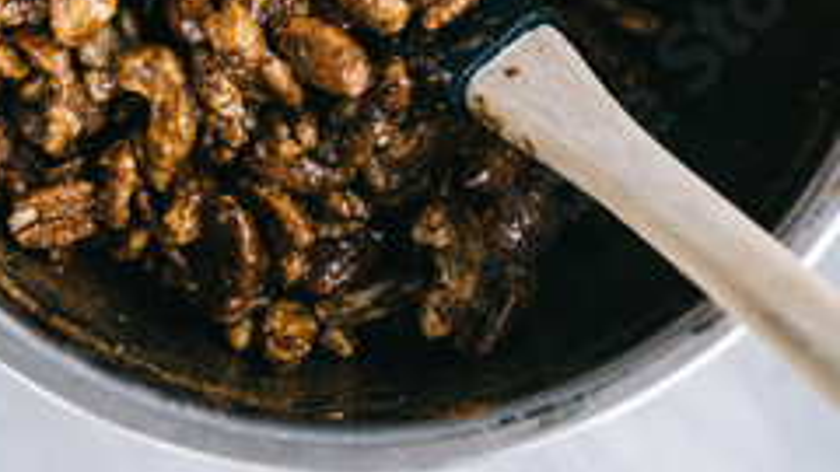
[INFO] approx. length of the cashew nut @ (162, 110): 2.6 centimeters.
